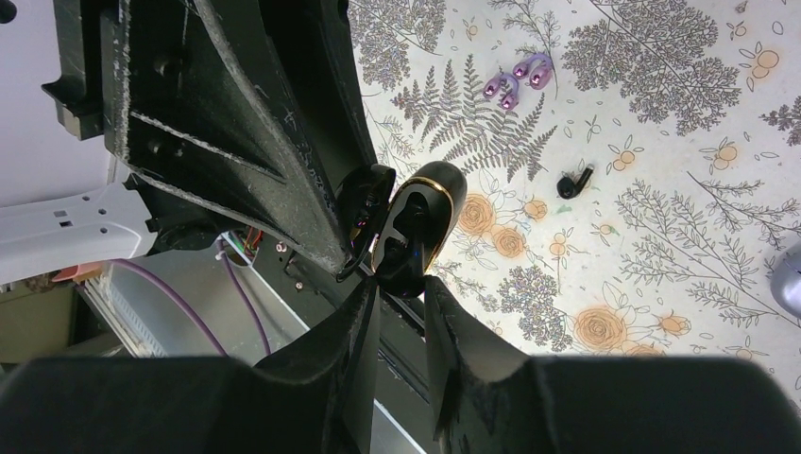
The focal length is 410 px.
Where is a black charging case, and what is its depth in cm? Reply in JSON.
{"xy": [420, 214], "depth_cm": 14.6}
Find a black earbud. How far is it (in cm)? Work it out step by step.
Position in the image: (574, 188)
Edge pixels: (557, 192), (589, 178)
Size in pixels = √((589 - 557)² + (192 - 178)²) = 35 px
Physical size ≈ 2.6 cm
Depth = focal length × physical size / size in pixels = 410 × 2.6 / 35 = 30.5 cm
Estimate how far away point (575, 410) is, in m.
0.038
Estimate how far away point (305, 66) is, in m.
0.141
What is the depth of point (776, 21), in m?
0.252
